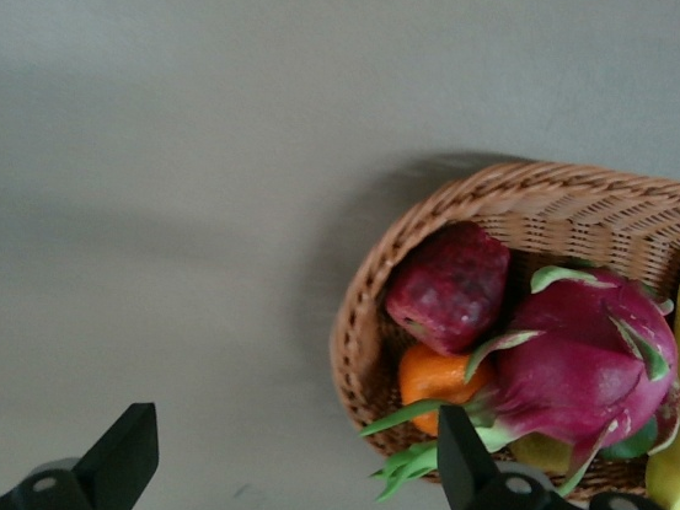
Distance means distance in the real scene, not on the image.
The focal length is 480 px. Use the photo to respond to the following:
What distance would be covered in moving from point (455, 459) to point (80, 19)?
326 mm

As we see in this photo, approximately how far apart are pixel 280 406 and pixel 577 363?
0.742 feet

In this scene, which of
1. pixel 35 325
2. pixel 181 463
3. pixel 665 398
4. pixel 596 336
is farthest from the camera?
pixel 181 463

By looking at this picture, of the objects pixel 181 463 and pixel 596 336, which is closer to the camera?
pixel 596 336

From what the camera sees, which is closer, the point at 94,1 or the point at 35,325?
the point at 94,1

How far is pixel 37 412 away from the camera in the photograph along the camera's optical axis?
376mm

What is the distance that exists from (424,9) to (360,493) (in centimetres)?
39.1

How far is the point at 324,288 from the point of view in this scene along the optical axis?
1.184ft

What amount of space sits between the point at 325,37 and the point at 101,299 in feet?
0.809

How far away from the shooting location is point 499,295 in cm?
29.4

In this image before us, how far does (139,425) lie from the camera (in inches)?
5.29

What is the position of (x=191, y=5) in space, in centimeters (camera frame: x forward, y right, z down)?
(29.5, -9.4, -15.7)

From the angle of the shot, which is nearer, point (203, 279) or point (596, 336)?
point (596, 336)

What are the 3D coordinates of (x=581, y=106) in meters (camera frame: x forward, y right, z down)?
(0.333, 0.168, -0.104)

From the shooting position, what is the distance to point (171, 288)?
1.155 ft

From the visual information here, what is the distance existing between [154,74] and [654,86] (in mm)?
341

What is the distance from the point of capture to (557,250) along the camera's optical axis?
1.178 ft

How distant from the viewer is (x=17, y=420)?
377 mm

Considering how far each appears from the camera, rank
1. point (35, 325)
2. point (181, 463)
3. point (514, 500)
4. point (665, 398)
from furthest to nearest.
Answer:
point (181, 463) → point (35, 325) → point (665, 398) → point (514, 500)

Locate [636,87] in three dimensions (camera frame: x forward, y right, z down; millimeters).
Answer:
(332, 205, -116)

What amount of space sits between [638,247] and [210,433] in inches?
14.47

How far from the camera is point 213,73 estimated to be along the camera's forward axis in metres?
0.308

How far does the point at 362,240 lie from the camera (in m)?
0.351
